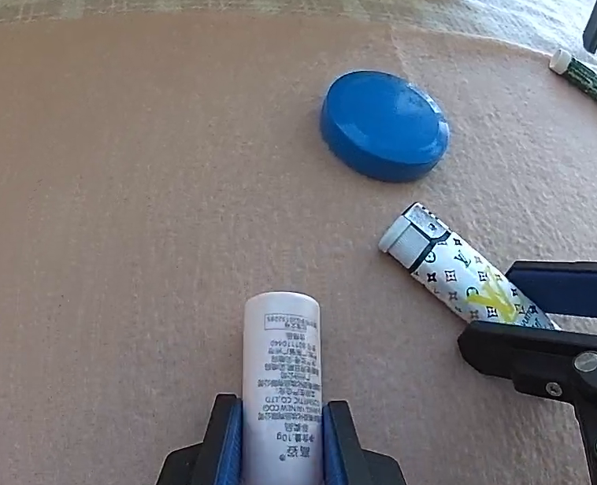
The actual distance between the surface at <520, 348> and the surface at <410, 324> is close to 4 cm.
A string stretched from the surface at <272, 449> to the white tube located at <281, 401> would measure 1 cm.
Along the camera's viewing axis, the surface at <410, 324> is 15 cm out.
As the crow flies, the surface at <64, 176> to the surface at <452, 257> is 13 cm.
